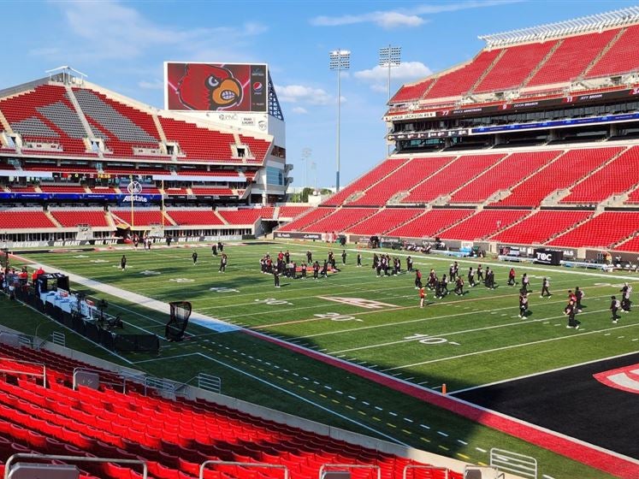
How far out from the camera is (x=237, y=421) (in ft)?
38.9

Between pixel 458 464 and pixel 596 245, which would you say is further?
pixel 596 245

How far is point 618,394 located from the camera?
15396mm

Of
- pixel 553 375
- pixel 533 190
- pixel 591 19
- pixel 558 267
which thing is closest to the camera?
pixel 553 375

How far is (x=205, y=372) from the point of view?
705 inches

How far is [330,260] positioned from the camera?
39.4 metres

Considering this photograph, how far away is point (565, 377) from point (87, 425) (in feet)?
39.9

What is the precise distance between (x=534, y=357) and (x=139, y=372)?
36.1 feet

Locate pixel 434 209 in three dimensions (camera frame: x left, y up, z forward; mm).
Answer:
(-10966, 2814, 62764)

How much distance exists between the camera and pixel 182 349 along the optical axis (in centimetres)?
2046

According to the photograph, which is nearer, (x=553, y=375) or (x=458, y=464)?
(x=458, y=464)

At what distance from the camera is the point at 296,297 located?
30188mm

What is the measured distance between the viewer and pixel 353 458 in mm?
10061

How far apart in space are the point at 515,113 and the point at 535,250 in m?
27.7

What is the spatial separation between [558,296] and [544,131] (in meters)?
42.6

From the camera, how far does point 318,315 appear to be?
2571cm

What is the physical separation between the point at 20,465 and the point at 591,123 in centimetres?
6501

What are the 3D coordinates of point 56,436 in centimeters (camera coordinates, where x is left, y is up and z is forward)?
(341, -256, 865)

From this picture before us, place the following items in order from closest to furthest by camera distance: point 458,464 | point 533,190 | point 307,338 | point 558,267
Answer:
point 458,464, point 307,338, point 558,267, point 533,190

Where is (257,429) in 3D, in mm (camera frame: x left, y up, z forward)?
(1038, -3222, 11191)

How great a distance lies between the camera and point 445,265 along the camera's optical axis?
4335 centimetres

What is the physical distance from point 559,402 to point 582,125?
54018 millimetres

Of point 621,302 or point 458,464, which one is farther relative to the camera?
point 621,302
